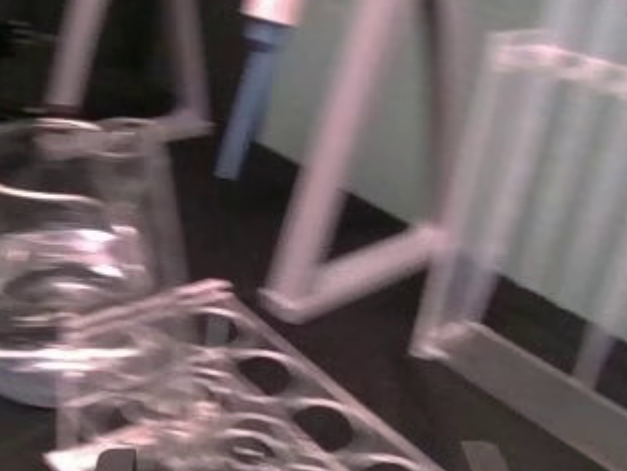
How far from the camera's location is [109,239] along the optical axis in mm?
349

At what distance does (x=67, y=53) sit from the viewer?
2.039 ft

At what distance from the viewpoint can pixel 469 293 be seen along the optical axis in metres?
0.46

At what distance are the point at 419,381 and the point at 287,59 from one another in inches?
30.29

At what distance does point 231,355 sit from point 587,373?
206mm

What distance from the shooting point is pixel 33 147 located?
389 mm

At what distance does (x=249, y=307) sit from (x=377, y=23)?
0.19 m

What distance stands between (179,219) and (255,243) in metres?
0.06

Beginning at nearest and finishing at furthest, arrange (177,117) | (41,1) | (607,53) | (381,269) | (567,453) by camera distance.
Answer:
(607,53)
(567,453)
(381,269)
(177,117)
(41,1)

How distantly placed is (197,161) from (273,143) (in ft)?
1.69

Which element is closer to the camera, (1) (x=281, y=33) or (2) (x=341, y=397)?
(2) (x=341, y=397)

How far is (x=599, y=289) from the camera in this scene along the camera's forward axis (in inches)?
33.68

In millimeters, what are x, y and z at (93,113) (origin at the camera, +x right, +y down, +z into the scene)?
(-222, -123, 775)

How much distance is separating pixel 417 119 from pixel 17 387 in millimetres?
703

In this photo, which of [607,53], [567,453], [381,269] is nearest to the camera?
[607,53]

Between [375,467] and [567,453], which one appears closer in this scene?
[375,467]

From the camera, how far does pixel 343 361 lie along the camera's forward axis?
45.6 centimetres

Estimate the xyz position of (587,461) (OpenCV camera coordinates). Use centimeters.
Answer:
(13.5, 11.3, 40.8)

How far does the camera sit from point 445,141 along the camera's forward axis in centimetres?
52.4

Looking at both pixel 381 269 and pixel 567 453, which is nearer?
pixel 567 453

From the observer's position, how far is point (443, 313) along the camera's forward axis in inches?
18.27

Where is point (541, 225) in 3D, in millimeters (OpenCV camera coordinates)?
(245, -11, 881)

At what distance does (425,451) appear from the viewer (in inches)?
15.64
